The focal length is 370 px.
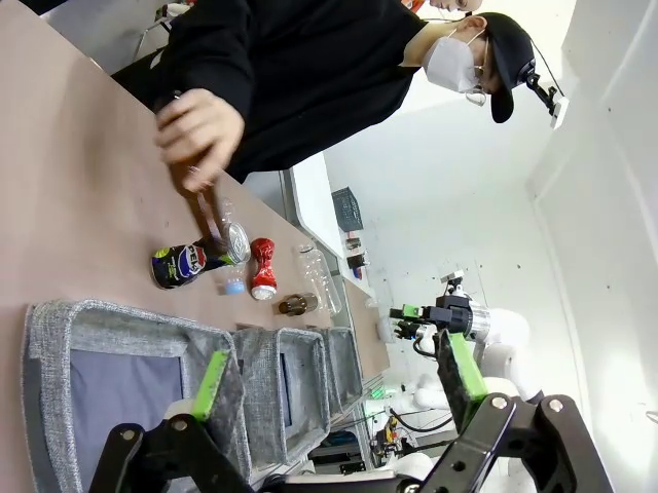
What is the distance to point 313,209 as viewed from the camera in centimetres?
146.1

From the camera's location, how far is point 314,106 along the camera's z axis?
2.351 feet

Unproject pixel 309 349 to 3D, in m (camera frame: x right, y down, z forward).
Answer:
(-0.043, 0.213, 0.795)

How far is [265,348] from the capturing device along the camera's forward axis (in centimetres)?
53.2

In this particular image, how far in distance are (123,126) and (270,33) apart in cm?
30.7

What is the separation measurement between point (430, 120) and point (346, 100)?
5.883 feet

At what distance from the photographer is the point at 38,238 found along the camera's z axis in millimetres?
289

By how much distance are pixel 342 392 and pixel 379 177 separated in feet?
7.159

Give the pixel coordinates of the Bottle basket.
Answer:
(103,314)

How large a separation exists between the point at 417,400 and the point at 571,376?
219.8 centimetres

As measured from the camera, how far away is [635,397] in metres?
1.953

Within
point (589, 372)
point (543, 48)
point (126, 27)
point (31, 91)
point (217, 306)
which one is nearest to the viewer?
point (31, 91)

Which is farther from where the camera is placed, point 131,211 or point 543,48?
point 543,48

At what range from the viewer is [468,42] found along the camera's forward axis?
24.02 inches

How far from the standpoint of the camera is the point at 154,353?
1.363 ft

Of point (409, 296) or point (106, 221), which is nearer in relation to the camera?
point (106, 221)

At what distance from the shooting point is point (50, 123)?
1.039ft

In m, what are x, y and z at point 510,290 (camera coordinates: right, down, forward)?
(1.766, 0.371, 3.340)
